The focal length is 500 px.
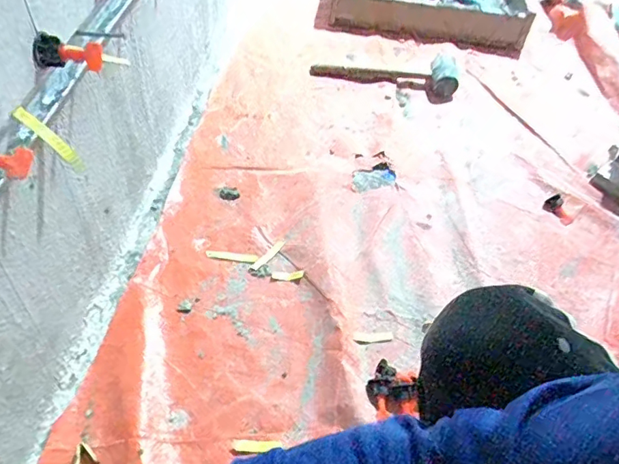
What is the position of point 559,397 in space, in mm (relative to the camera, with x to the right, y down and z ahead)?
(135, 89, 273)

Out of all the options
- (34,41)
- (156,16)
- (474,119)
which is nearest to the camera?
(34,41)

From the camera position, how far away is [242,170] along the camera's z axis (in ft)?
3.182

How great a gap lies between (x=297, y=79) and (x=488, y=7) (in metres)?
0.681

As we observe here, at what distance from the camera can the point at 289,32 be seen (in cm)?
132.8

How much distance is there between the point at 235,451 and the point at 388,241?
423mm

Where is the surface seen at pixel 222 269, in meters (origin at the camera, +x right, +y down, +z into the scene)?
(-0.142, 0.062, 0.823)

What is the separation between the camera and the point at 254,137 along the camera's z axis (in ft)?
3.389

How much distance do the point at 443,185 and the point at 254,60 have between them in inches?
22.45

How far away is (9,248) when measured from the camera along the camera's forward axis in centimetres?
51.2

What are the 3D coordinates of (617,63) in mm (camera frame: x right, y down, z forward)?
(780, -426, 1276)

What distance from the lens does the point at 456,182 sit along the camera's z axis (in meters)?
0.988

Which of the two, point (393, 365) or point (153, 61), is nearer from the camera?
point (393, 365)

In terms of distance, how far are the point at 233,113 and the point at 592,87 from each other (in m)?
0.878

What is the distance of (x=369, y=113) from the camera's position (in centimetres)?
112.2

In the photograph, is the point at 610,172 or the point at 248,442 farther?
the point at 610,172

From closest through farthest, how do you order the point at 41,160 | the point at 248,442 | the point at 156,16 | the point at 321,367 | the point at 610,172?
1. the point at 41,160
2. the point at 248,442
3. the point at 321,367
4. the point at 156,16
5. the point at 610,172

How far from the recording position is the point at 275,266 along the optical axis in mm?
823

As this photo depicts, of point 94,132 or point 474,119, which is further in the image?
point 474,119

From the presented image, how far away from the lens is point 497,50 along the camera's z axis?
53.41 inches

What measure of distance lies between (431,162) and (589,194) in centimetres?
30.6

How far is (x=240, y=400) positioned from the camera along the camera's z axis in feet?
2.245

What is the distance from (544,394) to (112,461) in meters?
0.532
